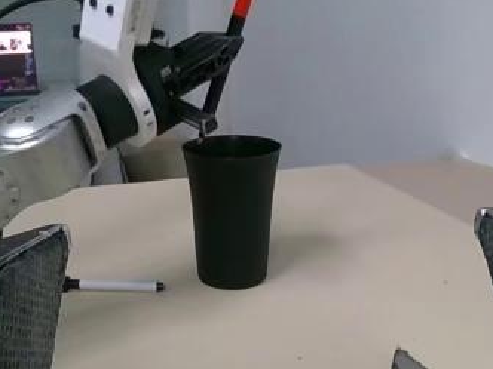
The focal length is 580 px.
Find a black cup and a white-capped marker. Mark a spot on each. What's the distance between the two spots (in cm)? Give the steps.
Black cup: at (232, 214), depth ≈ 45.7 cm
White-capped marker: at (113, 286), depth ≈ 47.9 cm
Offset in the image plane ≈ 11.5 cm
Depth offset = 47.9 − 45.7 = 2.2 cm
Total distance = √(offset in the image plane² + depth offset²) = √(11.5² + 2.2²) = 11.7 cm
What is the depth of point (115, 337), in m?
0.412
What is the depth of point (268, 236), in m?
0.494
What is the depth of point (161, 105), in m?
0.407
